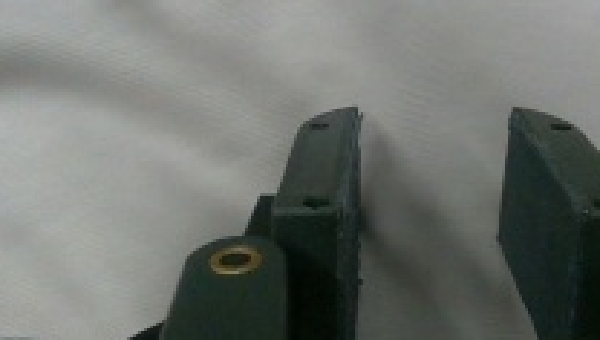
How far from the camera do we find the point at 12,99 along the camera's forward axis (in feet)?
0.46

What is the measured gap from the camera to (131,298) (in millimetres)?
101

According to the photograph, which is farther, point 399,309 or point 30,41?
point 30,41

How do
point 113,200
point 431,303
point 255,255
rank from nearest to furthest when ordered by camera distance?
point 255,255
point 431,303
point 113,200

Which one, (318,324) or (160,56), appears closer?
(318,324)

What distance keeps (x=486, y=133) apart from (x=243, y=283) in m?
0.06

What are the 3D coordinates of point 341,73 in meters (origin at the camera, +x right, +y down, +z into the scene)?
(0.009, -0.020, 0.131)

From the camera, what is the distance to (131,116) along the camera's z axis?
134 millimetres

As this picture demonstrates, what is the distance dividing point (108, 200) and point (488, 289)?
0.247ft

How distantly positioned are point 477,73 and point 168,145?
0.07 meters

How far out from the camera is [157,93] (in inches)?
5.29

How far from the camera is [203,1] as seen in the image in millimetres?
141

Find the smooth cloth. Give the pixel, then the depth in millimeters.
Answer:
[119,7], 144 millimeters

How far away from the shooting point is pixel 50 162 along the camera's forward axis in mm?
133

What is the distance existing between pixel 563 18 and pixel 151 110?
0.09 m

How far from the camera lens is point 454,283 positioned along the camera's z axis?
9.4 cm

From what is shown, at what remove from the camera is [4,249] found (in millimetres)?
106

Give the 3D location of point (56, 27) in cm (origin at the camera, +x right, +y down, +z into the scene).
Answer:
(-5.3, -3.2, 14.3)
